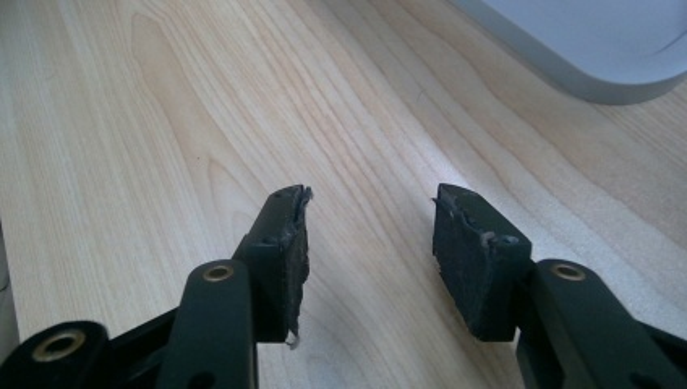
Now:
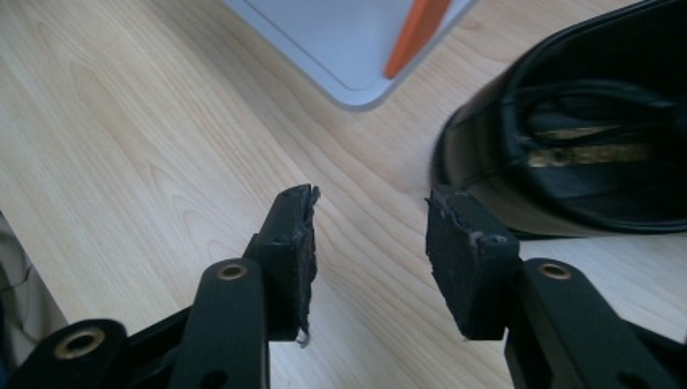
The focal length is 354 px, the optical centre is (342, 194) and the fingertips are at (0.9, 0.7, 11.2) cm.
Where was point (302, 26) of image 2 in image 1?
out of view
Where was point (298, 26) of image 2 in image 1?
out of view
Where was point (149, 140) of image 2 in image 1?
[215, 119]
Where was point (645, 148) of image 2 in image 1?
out of view
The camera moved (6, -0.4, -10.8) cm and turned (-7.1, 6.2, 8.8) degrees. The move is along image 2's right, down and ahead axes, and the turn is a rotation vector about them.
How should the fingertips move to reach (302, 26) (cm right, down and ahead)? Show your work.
Same point in image 1: out of view, so can't triangulate
Estimated depth: about 23.7 cm
Right of the camera = (x - centre x) * depth / focal length = (302 - 342) * 23.7 / 354 = -2.7 cm
Down from the camera = (y - centre y) * depth / focal length = (26 - 194) * 23.7 / 354 = -11.2 cm
From the fingertips = (right, down, depth) - fingertips = (-2.7, -11.2, 23.7) - (0.9, 0.7, 11.2) = (-3.6, -11.9, 12.5) cm
If I closed now, would that point be between the fingertips? no
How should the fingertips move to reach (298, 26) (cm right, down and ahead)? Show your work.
Same point in image 1: out of view, so can't triangulate
Estimated depth: about 23.8 cm
Right of the camera = (x - centre x) * depth / focal length = (298 - 342) * 23.8 / 354 = -3.0 cm
Down from the camera = (y - centre y) * depth / focal length = (26 - 194) * 23.8 / 354 = -11.3 cm
From the fingertips = (right, down, depth) - fingertips = (-3.0, -11.3, 23.8) - (0.9, 0.7, 11.2) = (-3.9, -12.0, 12.6) cm
If I closed now, would that point be between the fingertips? no
